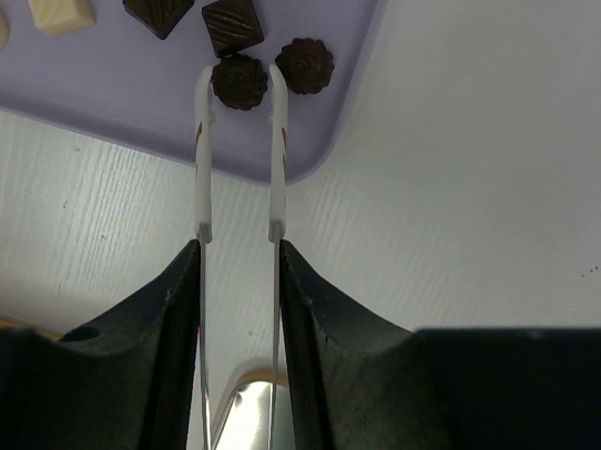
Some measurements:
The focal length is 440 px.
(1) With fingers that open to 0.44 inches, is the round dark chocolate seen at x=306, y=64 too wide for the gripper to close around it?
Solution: Yes.
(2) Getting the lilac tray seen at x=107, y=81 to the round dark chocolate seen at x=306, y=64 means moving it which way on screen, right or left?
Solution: Right.
